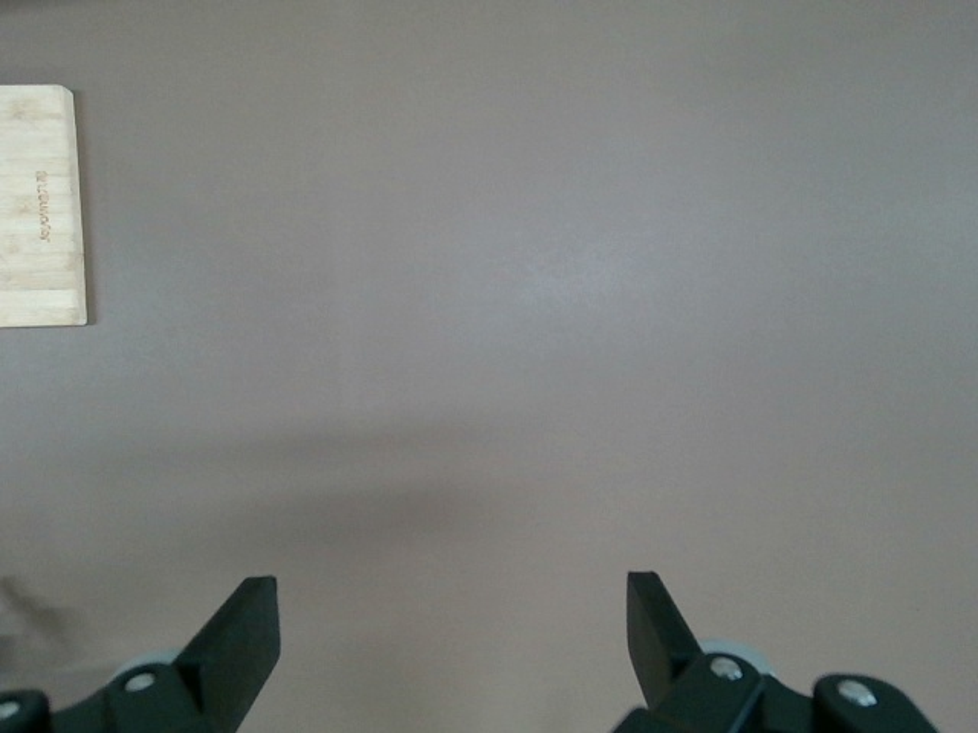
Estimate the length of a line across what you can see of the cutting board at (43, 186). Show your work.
Real size ≈ 23.6 cm
Opposite edges: (43, 86), (43, 324)
Apparent size = 324 − 86 = 238 px
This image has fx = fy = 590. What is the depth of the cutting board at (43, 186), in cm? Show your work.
Depth = focal length × real size / apparent size = 590 × 23.6 / 238 = 58.5 cm
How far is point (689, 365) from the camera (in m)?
0.62
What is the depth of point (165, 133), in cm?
60.2
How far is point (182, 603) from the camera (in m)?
0.63
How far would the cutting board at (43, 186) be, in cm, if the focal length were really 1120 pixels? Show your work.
Depth = focal length × real size / apparent size = 1120 × 23.6 / 238 = 111.1 cm
